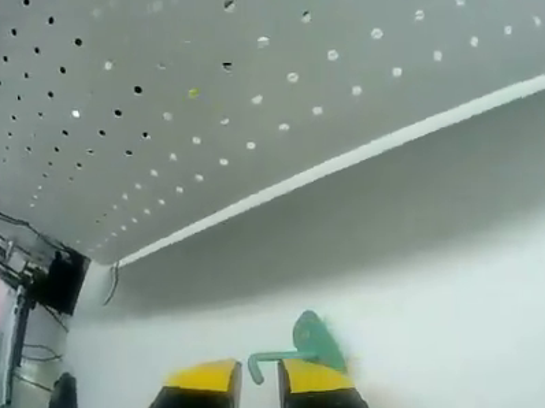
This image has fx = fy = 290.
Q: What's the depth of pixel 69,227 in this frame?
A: 0.283 meters, roughly.
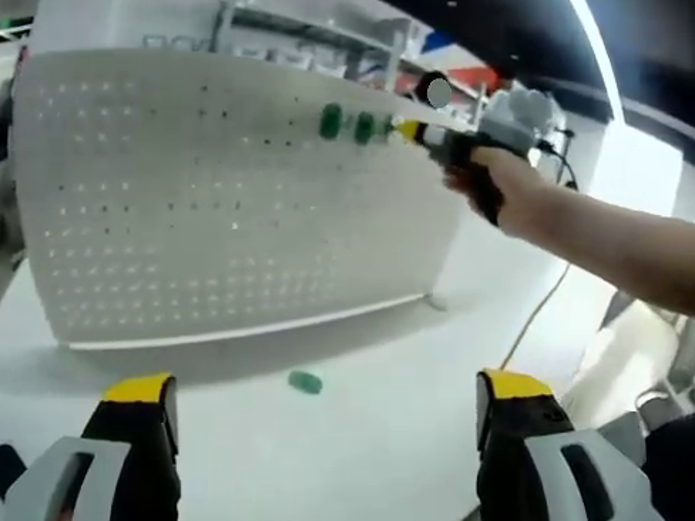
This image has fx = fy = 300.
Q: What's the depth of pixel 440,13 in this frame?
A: 2.481 meters, roughly.
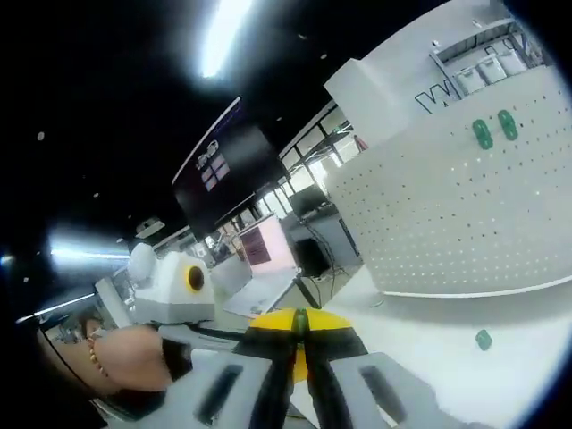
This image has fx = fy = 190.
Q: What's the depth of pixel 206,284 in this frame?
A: 0.155 meters, roughly.
